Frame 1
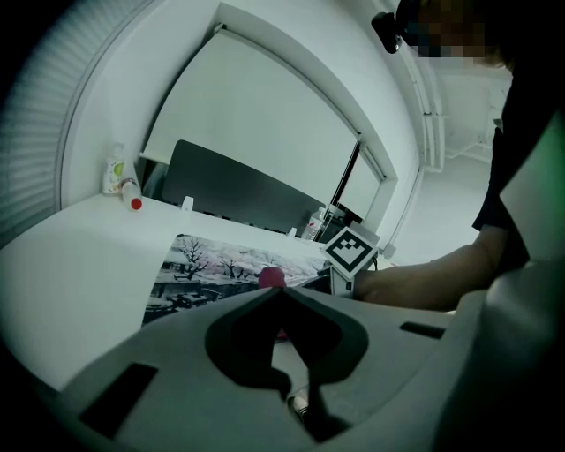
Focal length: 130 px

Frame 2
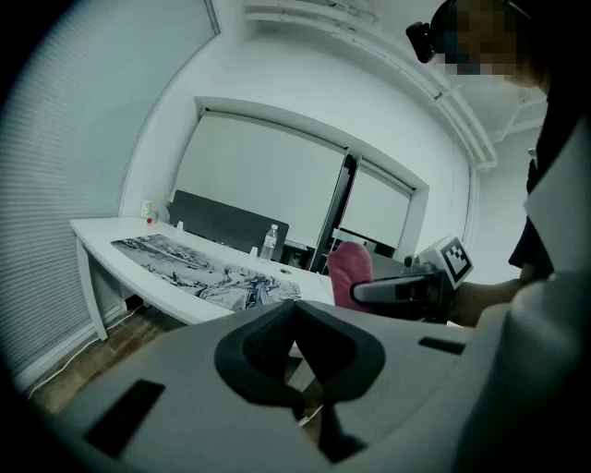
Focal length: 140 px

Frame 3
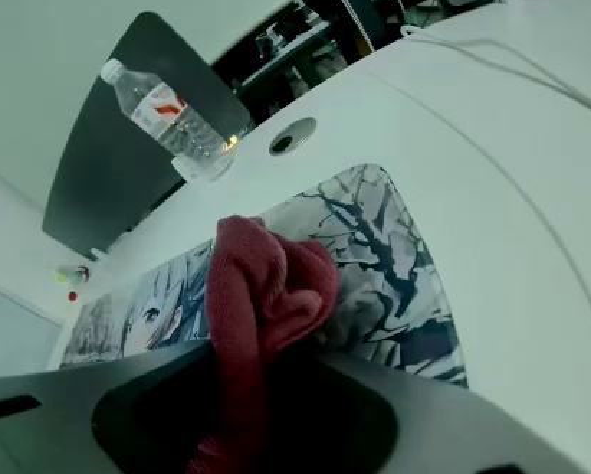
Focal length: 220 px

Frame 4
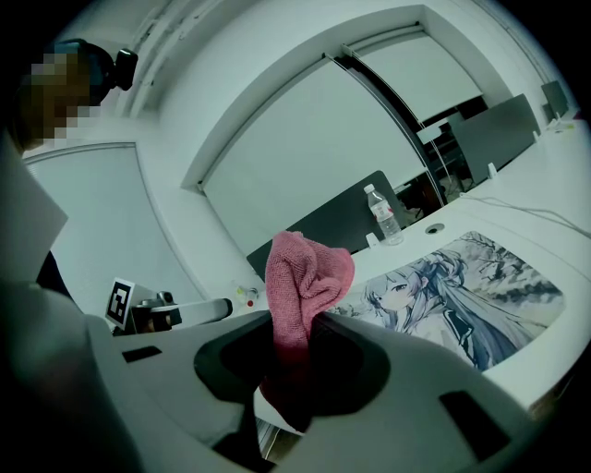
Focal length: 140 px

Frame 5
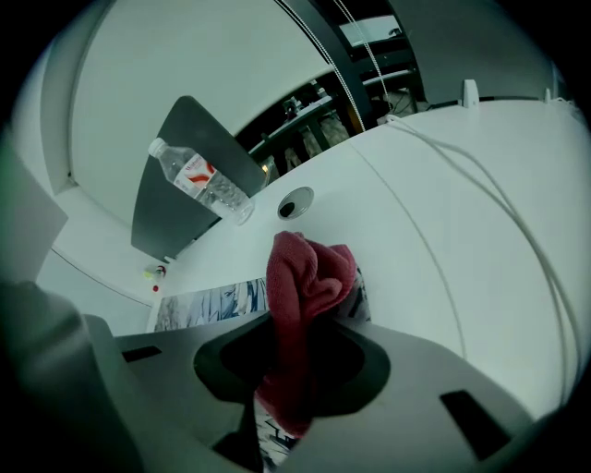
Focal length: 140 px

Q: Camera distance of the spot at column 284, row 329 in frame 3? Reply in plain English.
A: It's about 9.6 cm away.
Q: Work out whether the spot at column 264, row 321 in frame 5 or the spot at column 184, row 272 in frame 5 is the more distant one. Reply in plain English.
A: It's the spot at column 184, row 272 in frame 5.
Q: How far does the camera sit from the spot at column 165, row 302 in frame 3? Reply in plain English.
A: It's 20.5 cm away.
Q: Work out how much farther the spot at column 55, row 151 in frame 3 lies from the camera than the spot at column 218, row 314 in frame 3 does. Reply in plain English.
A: Approximately 33.2 cm.
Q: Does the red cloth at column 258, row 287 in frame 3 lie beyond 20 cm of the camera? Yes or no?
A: No.
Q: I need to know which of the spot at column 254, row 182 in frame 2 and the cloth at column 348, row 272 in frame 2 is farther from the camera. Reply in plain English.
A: I'd go with the spot at column 254, row 182 in frame 2.
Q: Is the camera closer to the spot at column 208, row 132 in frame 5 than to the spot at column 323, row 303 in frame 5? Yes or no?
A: No.
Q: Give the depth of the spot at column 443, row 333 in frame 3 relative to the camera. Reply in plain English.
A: Roughly 8.1 cm from the viewpoint.
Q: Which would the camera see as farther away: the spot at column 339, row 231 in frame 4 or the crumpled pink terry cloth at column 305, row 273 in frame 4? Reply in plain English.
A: Looks like the spot at column 339, row 231 in frame 4.
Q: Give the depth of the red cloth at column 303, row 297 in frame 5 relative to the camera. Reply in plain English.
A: Its depth is about 9.5 cm.
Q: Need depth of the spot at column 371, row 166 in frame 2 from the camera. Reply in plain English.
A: It's roughly 108.9 cm from the lens.
